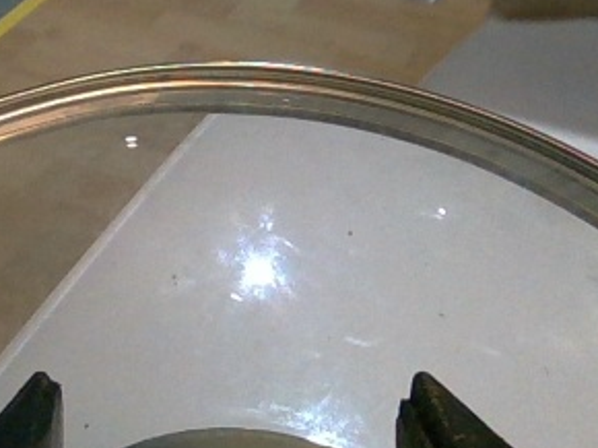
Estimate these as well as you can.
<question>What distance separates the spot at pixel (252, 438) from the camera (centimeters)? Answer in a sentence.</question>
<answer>The spot at pixel (252, 438) has a depth from the camera of 8.7 cm.</answer>
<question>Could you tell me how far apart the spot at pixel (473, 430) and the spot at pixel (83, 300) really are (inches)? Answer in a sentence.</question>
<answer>Going straight from the spot at pixel (473, 430) to the spot at pixel (83, 300) covers 17.5 in.</answer>
